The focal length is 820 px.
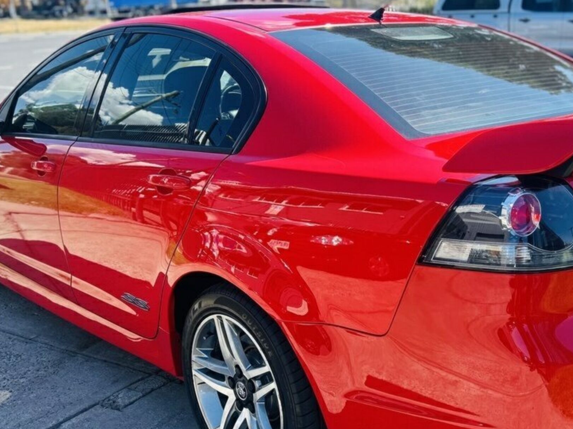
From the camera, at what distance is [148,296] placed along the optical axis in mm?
3246

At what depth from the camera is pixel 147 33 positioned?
3.54m

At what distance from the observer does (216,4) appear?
374 centimetres

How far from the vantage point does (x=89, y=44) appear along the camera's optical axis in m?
3.94

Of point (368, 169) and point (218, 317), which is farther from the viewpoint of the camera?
point (218, 317)

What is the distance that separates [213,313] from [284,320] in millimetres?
437

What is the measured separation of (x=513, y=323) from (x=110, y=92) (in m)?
2.22

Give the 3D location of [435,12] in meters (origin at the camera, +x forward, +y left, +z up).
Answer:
(17.40, -3.19, 4.34)

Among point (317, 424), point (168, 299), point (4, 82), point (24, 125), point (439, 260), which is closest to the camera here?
point (439, 260)

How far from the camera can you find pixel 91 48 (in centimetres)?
391

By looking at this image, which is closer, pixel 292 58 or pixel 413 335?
pixel 413 335

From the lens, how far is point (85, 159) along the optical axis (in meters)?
3.54

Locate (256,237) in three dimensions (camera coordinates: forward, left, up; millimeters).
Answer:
(2602, 94, -72)

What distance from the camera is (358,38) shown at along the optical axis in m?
3.12

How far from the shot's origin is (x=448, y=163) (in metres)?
2.21

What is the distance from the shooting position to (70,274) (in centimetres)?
385

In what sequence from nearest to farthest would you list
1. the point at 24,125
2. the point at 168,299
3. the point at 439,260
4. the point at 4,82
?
the point at 439,260 < the point at 168,299 < the point at 24,125 < the point at 4,82

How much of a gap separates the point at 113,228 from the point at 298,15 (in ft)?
3.81

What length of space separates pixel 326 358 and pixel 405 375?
29 centimetres

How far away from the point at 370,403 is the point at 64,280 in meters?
2.04

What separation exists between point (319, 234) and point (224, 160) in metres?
0.57

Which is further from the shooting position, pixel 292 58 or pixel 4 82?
pixel 4 82

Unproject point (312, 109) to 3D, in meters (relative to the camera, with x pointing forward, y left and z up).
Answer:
(2.63, -0.08, 0.34)
